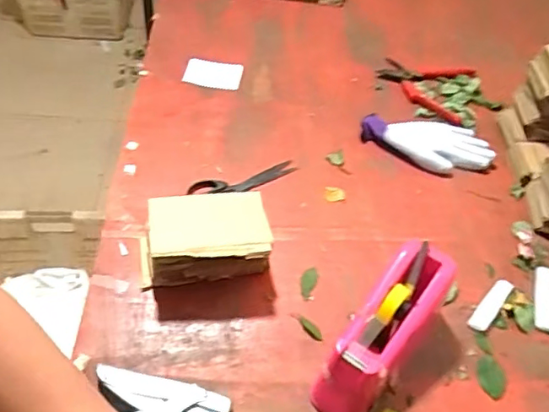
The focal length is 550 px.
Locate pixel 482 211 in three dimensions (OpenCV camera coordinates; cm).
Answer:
(30.8, 0.8, 83.0)

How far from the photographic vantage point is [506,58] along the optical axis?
1159 mm

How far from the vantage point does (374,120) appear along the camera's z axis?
889mm

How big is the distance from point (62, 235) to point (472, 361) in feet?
3.220

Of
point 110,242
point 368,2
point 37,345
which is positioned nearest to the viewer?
point 37,345

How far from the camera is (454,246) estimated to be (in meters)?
0.779

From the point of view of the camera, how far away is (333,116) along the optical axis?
2.951 feet

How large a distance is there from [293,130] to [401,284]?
0.344 metres

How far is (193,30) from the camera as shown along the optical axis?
101.6 centimetres

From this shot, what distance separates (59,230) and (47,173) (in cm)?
59.6

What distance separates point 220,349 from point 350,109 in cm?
46.6

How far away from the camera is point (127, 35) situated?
2.075 metres

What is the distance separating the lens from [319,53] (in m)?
1.014

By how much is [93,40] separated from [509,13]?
4.956 feet

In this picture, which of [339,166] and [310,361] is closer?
[310,361]

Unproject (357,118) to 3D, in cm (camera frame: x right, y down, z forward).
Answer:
(13.5, -14.3, 91.2)

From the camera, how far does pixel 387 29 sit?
3.641 ft

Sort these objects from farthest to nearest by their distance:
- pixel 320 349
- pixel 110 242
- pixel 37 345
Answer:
pixel 110 242 → pixel 320 349 → pixel 37 345

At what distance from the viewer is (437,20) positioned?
1.166 metres

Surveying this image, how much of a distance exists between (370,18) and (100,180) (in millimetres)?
1110

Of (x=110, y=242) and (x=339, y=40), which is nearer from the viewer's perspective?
(x=110, y=242)

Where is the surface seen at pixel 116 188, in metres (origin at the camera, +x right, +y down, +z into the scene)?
(-0.228, -0.025, 0.796)

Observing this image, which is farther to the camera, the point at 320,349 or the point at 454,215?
the point at 454,215
